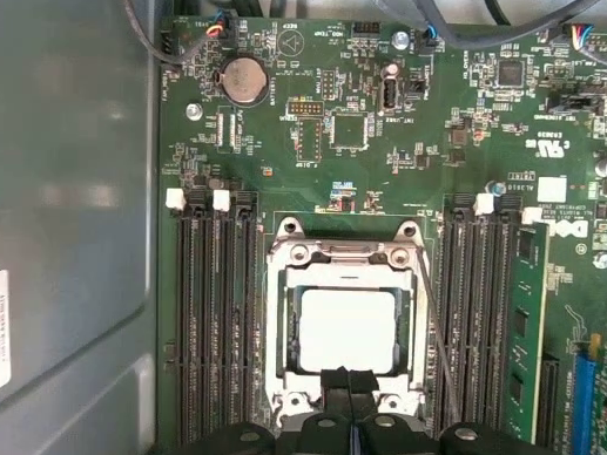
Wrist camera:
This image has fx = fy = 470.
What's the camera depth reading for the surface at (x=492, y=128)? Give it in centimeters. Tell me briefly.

Around 21.4 cm.

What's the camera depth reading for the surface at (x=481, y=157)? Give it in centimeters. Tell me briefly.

Around 21.6 cm.

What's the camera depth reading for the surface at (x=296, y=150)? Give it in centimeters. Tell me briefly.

Around 22.0 cm.

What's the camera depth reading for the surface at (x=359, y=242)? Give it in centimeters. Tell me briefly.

Around 21.8 cm.

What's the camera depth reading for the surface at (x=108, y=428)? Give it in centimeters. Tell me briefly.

Around 19.3 cm.

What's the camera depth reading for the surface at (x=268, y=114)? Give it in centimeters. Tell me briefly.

Around 21.9 cm.

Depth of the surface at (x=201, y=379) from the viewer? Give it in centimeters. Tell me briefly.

Estimated at 23.0 cm.

